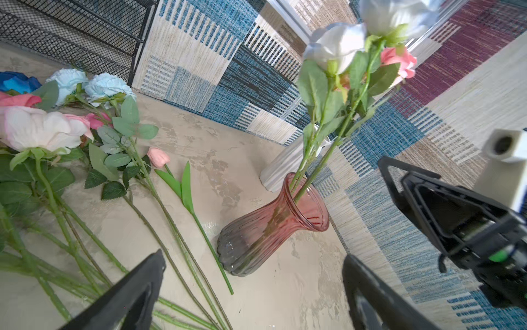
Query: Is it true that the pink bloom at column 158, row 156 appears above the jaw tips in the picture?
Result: Yes.
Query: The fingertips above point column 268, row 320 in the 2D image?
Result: Yes.
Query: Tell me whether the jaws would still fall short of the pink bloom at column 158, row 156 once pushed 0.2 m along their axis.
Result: yes
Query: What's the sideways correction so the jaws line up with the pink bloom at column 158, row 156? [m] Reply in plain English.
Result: Around 0.204 m left.
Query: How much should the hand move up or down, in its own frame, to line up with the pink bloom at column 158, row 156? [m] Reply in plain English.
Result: It's 0.081 m down in the gripper's frame.
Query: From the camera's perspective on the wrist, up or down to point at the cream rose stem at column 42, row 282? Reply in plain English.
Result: Looks like down.
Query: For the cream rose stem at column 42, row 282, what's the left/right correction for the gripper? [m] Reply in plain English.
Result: About 0.240 m left, I think.
